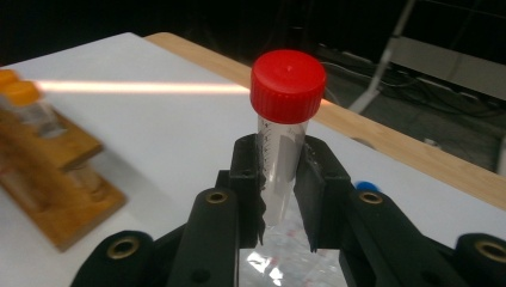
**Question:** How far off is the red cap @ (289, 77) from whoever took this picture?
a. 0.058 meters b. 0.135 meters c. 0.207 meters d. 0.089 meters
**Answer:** a. 0.058 meters

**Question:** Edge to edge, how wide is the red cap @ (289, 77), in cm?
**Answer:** 1.6 centimeters

